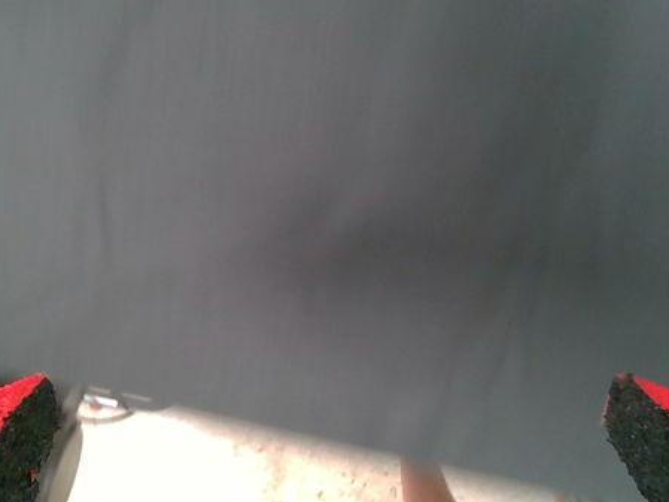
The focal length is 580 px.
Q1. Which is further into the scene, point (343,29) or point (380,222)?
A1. point (380,222)

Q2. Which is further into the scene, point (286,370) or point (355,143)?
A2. point (286,370)

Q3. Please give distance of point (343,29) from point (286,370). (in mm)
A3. ~135 millimeters

